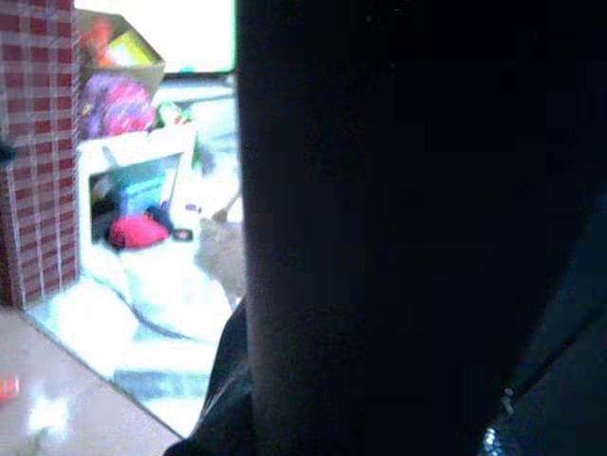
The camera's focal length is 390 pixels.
Question: Which has the larger distance to the camera, the surface at (383, 399) or the surface at (27, 343)?
Answer: The surface at (27, 343)

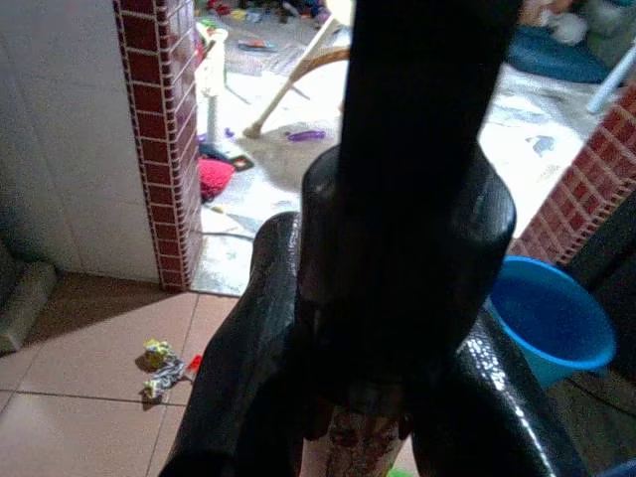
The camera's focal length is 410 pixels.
Question: Which has the larger distance to the camera, the surface at (7, 54) or the surface at (307, 68)?
Answer: The surface at (307, 68)

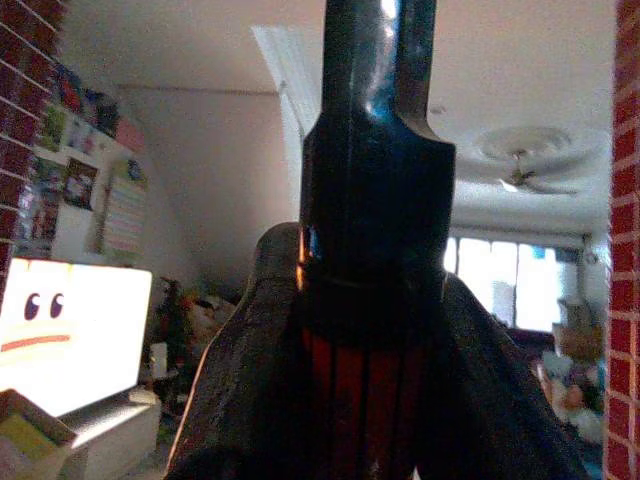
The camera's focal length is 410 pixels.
Question: Which has the larger distance to the camera, the surface at (463, 315) or the surface at (10, 66)?
Answer: The surface at (10, 66)

